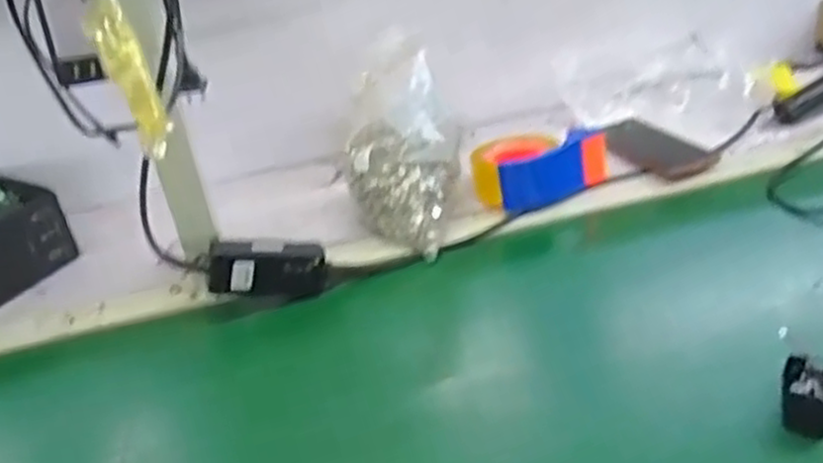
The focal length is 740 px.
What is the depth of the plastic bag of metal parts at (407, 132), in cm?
81.1
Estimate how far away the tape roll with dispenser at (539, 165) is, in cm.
87.3
